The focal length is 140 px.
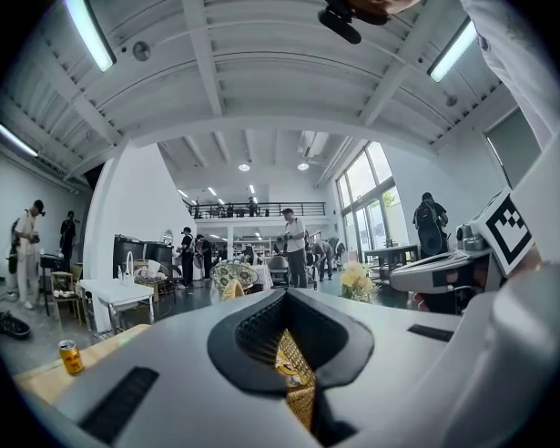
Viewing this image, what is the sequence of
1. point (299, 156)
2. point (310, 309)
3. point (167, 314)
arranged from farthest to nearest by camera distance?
point (299, 156), point (167, 314), point (310, 309)

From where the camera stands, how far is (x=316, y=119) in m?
1.37

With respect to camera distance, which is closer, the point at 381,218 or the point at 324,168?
the point at 381,218

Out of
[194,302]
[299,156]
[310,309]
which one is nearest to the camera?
[310,309]

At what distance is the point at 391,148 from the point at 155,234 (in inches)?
247.11

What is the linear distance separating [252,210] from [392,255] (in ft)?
18.05

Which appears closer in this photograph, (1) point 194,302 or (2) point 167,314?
(2) point 167,314

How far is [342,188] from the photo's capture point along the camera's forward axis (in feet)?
19.45

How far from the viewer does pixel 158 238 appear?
105.39 inches

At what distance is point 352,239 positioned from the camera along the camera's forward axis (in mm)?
5232

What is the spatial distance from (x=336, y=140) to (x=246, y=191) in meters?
4.51

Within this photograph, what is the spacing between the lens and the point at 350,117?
1422 millimetres

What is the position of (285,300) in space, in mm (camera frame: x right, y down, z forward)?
(4, 59, 97)

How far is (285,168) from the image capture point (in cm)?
648.1

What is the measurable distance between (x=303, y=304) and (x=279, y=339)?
0.134ft

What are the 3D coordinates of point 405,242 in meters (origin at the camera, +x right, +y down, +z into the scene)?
(3.342, 0.503, 2.866)

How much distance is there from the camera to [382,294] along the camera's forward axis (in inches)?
73.88

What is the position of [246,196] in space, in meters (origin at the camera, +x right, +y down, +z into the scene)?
(-1.605, -1.326, 6.361)

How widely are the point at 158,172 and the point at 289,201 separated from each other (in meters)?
5.08

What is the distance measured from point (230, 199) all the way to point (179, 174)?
10.022ft

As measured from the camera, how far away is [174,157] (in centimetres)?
501.6

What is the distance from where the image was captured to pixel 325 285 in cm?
306.9

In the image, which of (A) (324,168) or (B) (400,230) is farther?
(A) (324,168)
